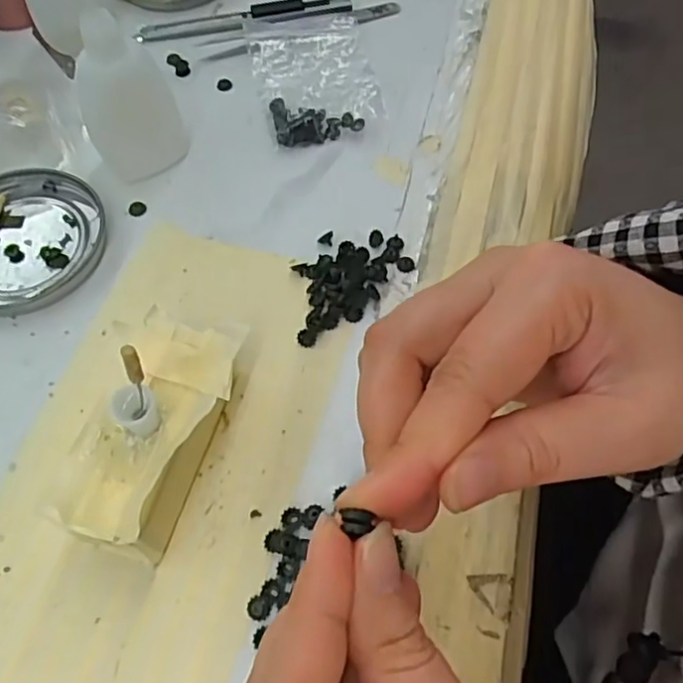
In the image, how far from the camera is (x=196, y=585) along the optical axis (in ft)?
0.770

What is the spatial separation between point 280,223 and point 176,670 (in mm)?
190

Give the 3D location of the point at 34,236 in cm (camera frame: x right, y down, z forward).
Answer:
(-14.7, -5.0, 30.5)

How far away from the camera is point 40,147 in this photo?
0.333 metres

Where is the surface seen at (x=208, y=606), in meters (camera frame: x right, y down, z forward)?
(-0.046, 0.092, 0.231)

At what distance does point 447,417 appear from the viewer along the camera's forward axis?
157 mm

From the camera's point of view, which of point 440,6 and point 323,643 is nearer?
point 323,643

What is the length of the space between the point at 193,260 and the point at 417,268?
0.105 meters

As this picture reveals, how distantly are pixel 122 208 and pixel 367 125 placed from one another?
131 millimetres

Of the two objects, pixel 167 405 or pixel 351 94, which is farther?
pixel 351 94

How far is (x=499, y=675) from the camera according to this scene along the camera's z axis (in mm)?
221

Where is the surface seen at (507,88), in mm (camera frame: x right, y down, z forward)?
(92, -140, 346)

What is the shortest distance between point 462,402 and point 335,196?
18.1cm

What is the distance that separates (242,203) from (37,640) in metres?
0.201

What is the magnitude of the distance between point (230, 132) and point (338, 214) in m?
0.083

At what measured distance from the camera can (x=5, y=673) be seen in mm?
222

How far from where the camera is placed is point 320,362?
0.903 ft

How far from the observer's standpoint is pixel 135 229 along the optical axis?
1.011ft

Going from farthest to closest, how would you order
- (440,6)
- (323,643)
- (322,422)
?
(440,6), (322,422), (323,643)

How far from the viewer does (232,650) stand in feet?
0.734

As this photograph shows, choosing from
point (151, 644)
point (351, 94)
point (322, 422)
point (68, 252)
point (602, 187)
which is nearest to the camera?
point (151, 644)

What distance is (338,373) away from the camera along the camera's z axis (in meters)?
0.273

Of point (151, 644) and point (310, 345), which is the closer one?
point (151, 644)
